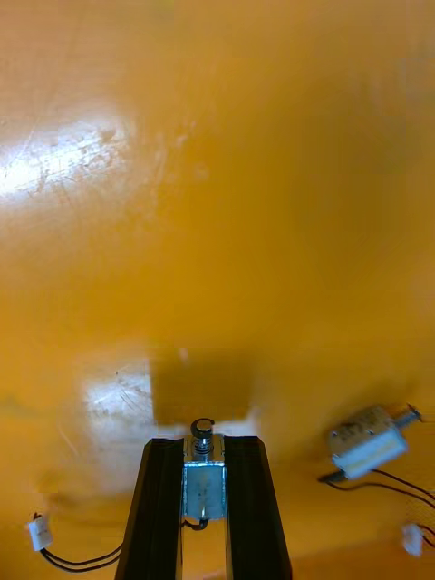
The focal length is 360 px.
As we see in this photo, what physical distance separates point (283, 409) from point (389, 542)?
0.076 meters

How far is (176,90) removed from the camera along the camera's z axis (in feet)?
0.252

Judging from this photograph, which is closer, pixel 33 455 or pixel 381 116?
pixel 381 116

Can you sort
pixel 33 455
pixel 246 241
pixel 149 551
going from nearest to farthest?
1. pixel 149 551
2. pixel 246 241
3. pixel 33 455

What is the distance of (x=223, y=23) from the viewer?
7.3 centimetres

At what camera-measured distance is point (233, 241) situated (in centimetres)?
8.9

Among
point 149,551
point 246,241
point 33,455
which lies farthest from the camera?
point 33,455

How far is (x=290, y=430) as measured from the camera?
11.2 centimetres

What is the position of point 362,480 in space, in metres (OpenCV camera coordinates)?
(0.052, 0.068, 0.120)

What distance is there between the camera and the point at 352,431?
10.8 centimetres

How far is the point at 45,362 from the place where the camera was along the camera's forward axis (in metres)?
0.100

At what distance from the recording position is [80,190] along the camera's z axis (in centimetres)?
8.4

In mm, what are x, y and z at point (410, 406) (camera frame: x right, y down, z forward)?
(61, 38, 107)

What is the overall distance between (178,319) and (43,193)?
0.149 ft

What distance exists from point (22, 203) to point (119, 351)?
4.5 cm

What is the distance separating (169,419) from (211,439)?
15 millimetres

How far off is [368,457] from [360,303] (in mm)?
47

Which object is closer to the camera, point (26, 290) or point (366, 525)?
point (26, 290)

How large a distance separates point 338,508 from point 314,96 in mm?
132

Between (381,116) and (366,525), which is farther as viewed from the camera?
(366,525)

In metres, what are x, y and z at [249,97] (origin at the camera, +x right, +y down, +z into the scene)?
(0.009, -0.040, 0.078)

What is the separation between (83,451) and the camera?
11.3cm

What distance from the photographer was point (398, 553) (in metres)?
0.129
